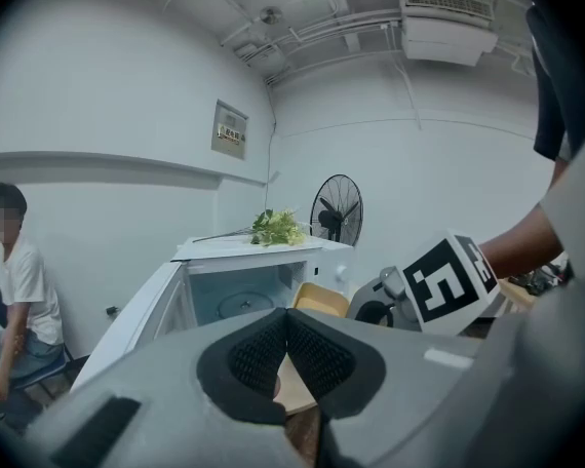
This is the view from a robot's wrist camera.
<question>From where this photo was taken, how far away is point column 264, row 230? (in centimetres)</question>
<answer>43.0</answer>
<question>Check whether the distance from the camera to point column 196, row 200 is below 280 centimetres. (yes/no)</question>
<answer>Yes.</answer>
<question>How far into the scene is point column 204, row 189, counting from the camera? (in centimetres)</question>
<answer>134.3</answer>
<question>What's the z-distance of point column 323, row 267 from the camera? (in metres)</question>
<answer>0.418</answer>
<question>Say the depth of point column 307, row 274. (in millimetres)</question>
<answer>415</answer>
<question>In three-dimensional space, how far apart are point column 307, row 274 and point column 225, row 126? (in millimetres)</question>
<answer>1656</answer>
